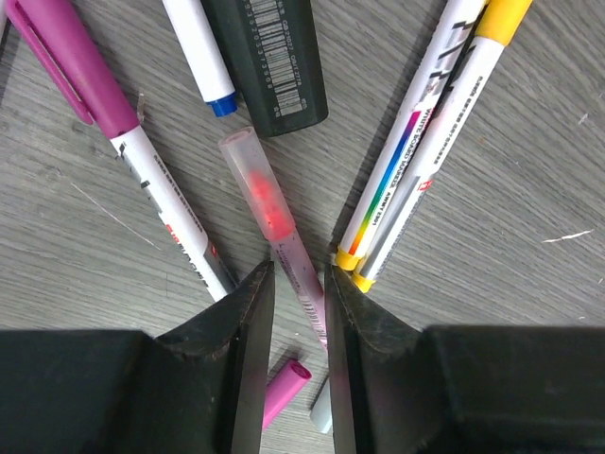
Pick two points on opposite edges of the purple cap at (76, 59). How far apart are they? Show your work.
Real size ≈ 1.5 cm
Edge pixels: (51, 78), (95, 47)
Size in pixels = √((95 − 51)² + (78 − 47)²) = 54 px
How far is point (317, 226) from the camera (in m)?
0.145
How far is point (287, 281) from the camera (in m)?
0.155
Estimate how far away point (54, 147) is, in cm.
11.5
